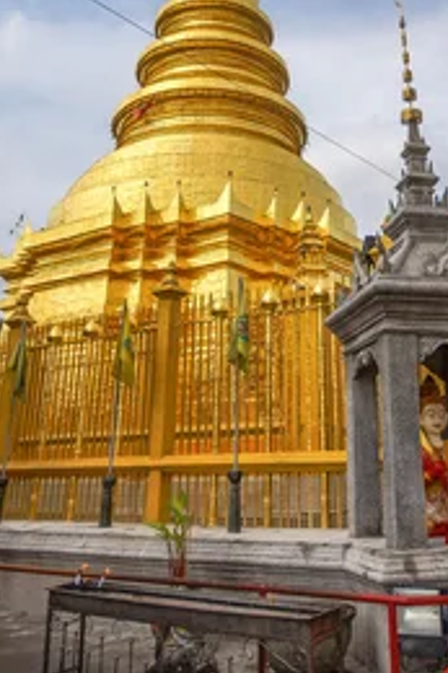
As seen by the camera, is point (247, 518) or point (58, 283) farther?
point (58, 283)

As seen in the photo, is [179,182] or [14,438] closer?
[14,438]

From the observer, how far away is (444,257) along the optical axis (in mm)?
5964

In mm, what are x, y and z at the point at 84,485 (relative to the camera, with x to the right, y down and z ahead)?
(-1717, 1785, 10235)

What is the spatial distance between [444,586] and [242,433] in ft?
11.9

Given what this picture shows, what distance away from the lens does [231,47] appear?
21097 mm

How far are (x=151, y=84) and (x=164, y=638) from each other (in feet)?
59.6

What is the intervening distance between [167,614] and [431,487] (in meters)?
2.42

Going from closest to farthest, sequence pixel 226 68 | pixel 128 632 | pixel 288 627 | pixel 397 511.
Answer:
1. pixel 288 627
2. pixel 397 511
3. pixel 128 632
4. pixel 226 68

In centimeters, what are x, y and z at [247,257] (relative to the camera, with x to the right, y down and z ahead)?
(54, -182, 1686)

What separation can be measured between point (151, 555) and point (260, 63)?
16827 mm

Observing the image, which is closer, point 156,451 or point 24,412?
point 156,451

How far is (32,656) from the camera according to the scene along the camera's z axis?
762cm

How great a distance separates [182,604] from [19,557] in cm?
575

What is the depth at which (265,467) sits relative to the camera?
27.7 feet

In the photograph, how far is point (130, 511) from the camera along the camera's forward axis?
978 centimetres

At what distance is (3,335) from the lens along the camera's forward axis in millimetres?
12134

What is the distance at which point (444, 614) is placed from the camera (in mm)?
5536

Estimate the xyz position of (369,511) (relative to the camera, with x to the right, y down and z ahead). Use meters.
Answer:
(1.31, 1.51, 6.93)

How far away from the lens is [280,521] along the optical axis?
27.6 feet

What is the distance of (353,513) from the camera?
22.8 ft

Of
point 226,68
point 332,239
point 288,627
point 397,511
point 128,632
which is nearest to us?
point 288,627

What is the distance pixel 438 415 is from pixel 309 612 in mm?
2432
